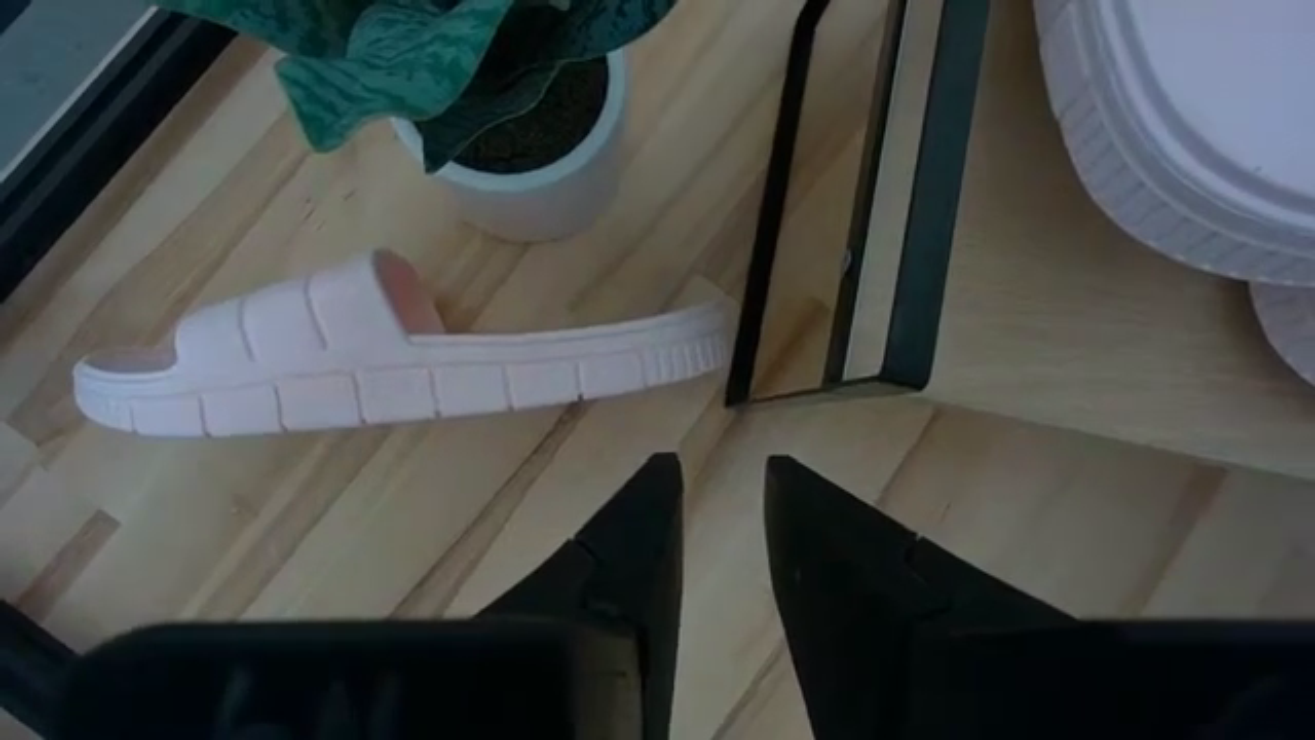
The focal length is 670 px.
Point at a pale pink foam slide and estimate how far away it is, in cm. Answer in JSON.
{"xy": [321, 352], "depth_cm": 22.3}
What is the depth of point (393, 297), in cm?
23.3
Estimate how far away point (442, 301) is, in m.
0.32
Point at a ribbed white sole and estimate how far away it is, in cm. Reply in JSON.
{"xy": [496, 373], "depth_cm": 23.6}
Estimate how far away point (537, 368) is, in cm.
23.9
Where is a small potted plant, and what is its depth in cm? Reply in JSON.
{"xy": [537, 79], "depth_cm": 17.1}
